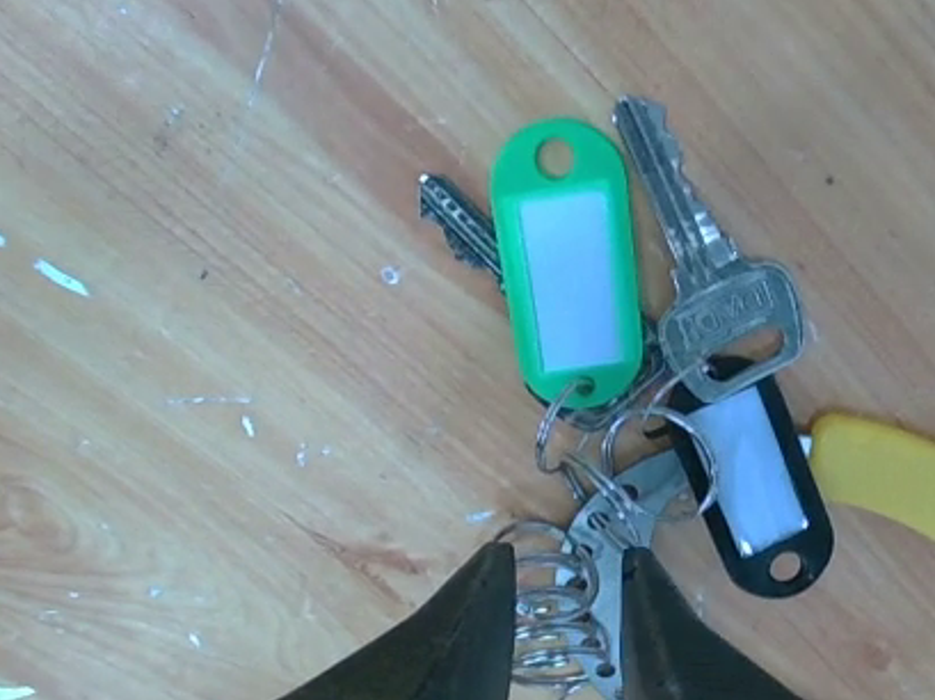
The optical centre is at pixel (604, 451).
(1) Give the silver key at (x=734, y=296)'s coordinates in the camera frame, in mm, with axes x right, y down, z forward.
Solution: [23, -27, 153]
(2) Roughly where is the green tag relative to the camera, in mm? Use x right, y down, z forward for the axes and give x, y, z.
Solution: [-7, -42, 140]
